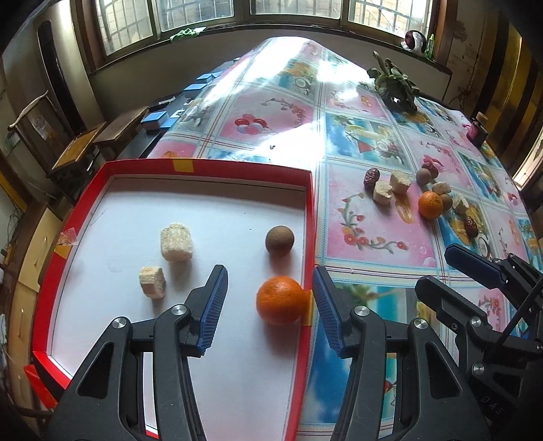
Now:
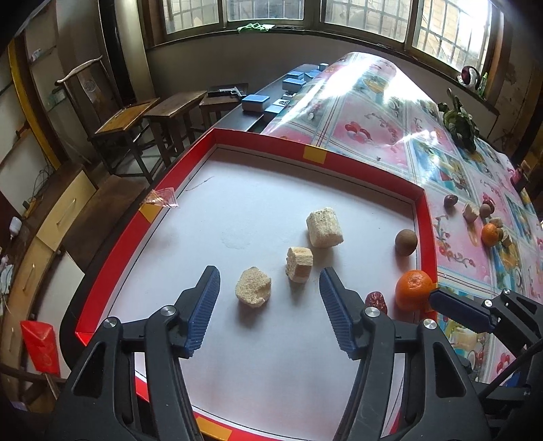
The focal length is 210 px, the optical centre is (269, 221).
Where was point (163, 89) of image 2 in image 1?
[109, 111]
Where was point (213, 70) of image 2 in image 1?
[153, 84]
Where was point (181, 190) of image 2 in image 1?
[86, 226]
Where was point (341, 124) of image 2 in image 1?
[230, 121]
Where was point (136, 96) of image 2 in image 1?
[85, 124]
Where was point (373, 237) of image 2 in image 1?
[240, 241]
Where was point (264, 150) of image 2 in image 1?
[145, 172]
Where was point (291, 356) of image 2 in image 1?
hidden
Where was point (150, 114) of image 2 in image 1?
[98, 140]
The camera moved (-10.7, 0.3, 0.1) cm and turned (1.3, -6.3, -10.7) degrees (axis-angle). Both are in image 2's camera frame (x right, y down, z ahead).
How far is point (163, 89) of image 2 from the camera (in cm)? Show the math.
Match in image 1: (109, 111)
Lens distortion: too large to triangulate
Estimated depth ≈ 137.1 cm
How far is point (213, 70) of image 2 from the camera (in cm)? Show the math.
Match in image 1: (153, 84)
Lens distortion: too large to triangulate
Estimated depth ≈ 119.0 cm
